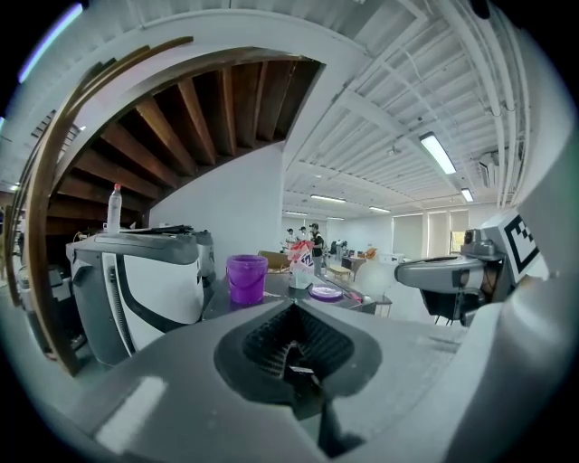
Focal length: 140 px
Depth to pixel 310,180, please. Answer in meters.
3.329m
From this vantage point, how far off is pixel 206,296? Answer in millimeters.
1081mm
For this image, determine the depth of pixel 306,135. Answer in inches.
58.1in
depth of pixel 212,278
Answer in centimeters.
124.1cm
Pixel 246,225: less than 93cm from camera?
no
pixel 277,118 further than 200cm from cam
no
